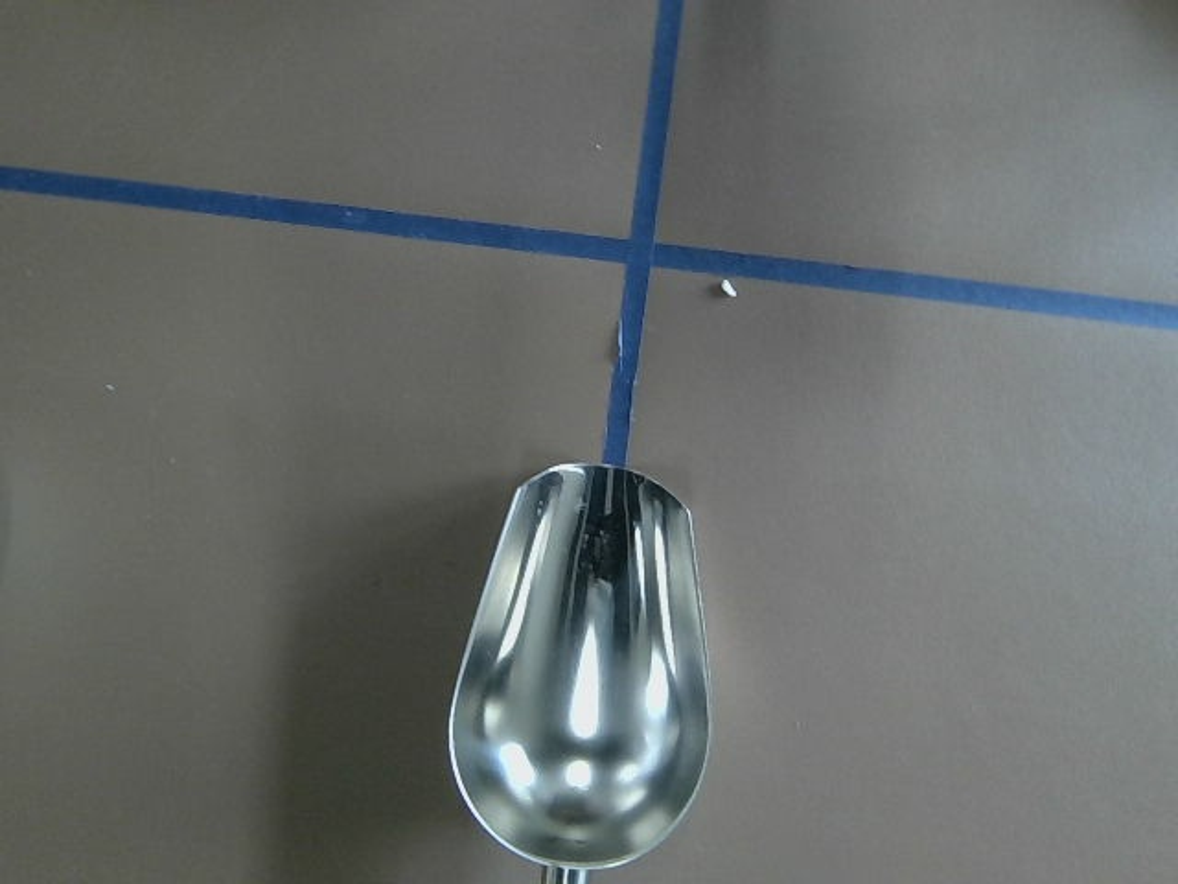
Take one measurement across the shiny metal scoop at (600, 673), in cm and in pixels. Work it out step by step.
Actual size ≈ 9.6 cm
Edge pixels: (461, 673), (707, 673)
Apparent size = 707 − 461 = 246 px
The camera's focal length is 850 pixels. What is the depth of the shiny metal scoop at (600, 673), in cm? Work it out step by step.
Depth = focal length × actual size / apparent size = 850 × 9.6 / 246 = 33.2 cm
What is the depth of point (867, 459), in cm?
35.0
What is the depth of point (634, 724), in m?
0.324
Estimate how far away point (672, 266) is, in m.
0.353
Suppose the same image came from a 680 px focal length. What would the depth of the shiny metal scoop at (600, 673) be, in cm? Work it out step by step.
Depth = focal length × actual size / apparent size = 680 × 9.6 / 246 = 26.5 cm
